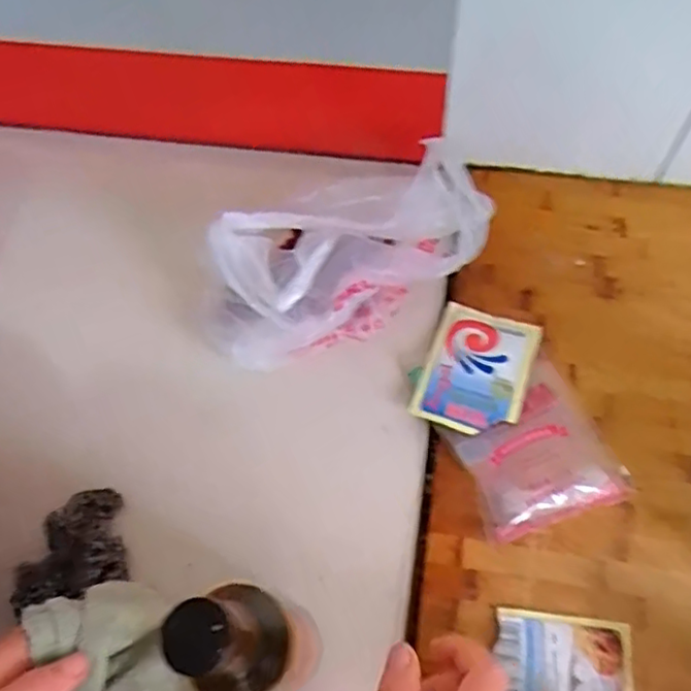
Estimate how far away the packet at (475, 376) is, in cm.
58.7
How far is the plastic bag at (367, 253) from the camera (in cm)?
59.3
